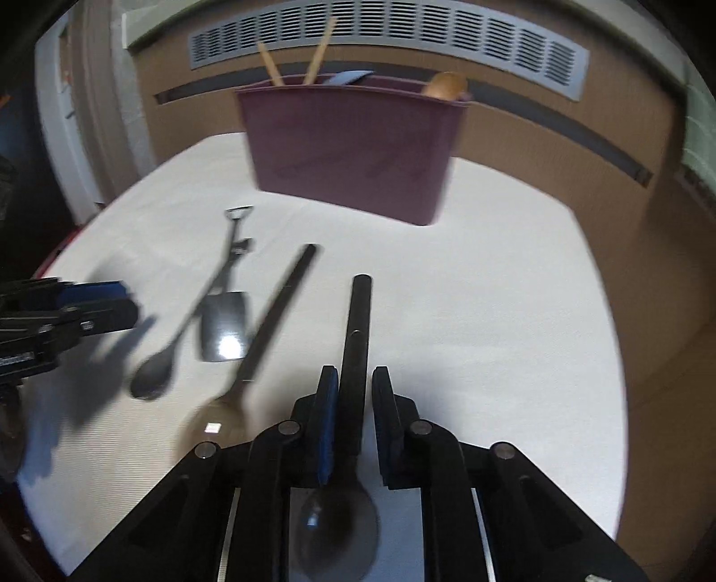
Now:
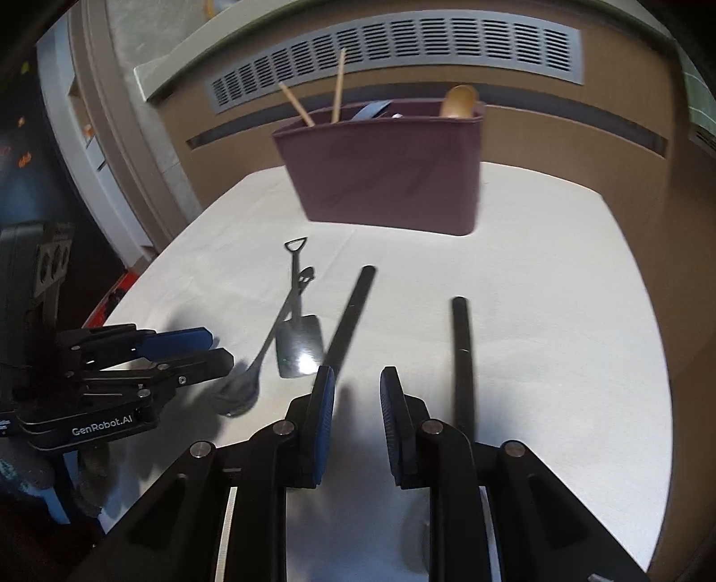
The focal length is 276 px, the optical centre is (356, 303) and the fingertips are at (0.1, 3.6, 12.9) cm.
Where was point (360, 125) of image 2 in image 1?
[332, 90]
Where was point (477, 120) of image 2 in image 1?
[460, 105]
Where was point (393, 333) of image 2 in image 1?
[329, 321]
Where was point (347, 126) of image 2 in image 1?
[316, 90]
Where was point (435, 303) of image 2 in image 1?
[382, 294]
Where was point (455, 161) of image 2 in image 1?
[428, 146]
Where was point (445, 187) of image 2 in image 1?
[412, 171]
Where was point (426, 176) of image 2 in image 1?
[394, 156]
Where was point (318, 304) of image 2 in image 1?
[252, 281]
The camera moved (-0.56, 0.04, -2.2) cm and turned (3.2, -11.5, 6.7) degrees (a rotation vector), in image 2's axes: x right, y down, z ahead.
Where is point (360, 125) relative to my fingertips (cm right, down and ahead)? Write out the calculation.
In image 1: (332, 90)
Lens distortion: too large to triangulate
Depth ≈ 17.6 cm
Right of the camera ≈ 0.4 cm
Down from the camera ≈ -13.4 cm
Offset = (right, down, depth) − fingertips = (0.4, -13.4, 17.6) − (0.1, 3.6, 12.9) = (0.3, -17.0, 4.7) cm
Would the fingertips close on that exact spot? no
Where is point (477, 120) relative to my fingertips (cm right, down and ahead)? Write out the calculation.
In image 1: (460, 105)
Lens distortion: too large to triangulate
Depth ≈ 14.3 cm
Right of the camera ≈ 8.2 cm
Down from the camera ≈ -12.4 cm
Offset = (right, down, depth) − fingertips = (8.2, -12.4, 14.3) − (0.1, 3.6, 12.9) = (8.1, -16.0, 1.4) cm
Would the fingertips close on that exact spot? no
